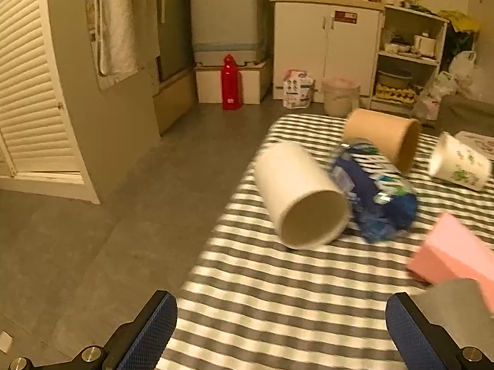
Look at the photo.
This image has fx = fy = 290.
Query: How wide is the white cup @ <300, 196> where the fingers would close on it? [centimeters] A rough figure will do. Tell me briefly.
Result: 6 centimeters
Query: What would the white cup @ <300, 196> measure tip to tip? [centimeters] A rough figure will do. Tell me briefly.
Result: Approximately 11 centimeters.
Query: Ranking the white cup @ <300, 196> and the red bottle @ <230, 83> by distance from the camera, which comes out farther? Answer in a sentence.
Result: The red bottle is the more distant one.
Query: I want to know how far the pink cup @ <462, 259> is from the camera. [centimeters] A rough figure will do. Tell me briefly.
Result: About 20 centimeters.
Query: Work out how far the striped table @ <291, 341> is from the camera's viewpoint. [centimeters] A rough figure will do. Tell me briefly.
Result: Looks like 21 centimeters.
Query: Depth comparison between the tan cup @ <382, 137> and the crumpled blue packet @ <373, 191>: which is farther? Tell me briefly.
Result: Farther: the tan cup
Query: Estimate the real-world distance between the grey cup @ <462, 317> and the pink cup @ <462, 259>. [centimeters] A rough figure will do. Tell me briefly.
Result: Somewhere around 7 centimeters.
